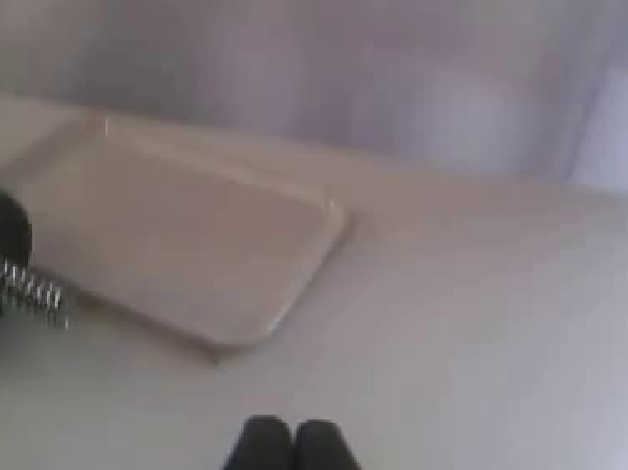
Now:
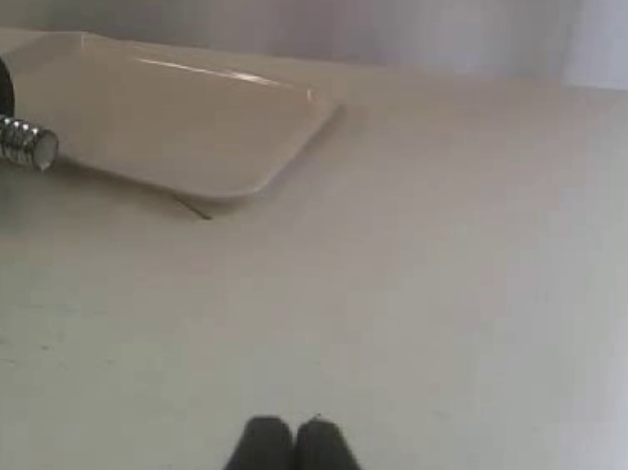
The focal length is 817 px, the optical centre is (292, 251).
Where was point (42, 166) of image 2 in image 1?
[64, 325]
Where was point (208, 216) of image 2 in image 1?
[221, 358]
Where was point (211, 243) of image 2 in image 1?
[226, 391]
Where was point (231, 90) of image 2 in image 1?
[251, 190]
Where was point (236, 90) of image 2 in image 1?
[255, 190]
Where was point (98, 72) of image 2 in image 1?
[123, 164]
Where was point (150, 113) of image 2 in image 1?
[171, 220]
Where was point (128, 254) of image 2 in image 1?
[148, 405]
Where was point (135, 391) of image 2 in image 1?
out of view
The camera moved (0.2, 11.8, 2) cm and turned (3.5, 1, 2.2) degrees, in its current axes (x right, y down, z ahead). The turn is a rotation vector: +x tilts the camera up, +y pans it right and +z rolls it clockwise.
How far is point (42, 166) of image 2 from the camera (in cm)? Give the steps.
Match in image 1: (64, 325)
Lens distortion: small
Corrected for the turn = (64, 325) rotated by (-3.5, -1, -2.2) degrees = (51, 385)
Disparity in y = 385 − 166 = 219 px
Pixels from centre = 385 − 251 = 134 px
Depth = (focal length × move down − pixels from centre × move ahead) / disparity = (817 × 11.8 − 134 × 2) / 219 = (9640.6 − 268) / 219 = 9372.6 / 219 = 42.8 cm
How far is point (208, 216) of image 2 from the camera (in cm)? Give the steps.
Match in image 1: (221, 358)
Lens distortion: small
Corrected for the turn = (221, 358) rotated by (-3.5, -1, -2.2) degrees = (211, 412)
Disparity in y = 412 − 216 = 196 px
Pixels from centre = 412 − 251 = 161 px
Depth = (focal length × move down − pixels from centre × move ahead) / disparity = (817 × 11.8 − 161 × 2) / 196 = (9640.6 − 322) / 196 = 9318.6 / 196 = 47.5 cm
